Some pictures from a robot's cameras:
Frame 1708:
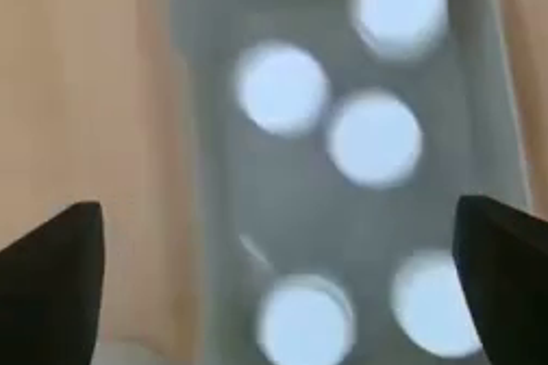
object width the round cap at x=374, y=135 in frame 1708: 3.8 cm
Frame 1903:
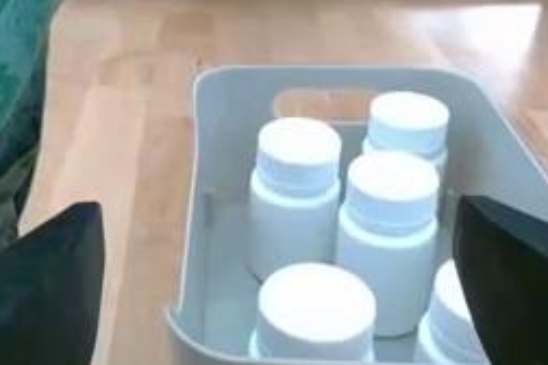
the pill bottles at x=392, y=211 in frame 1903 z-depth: 26.9 cm
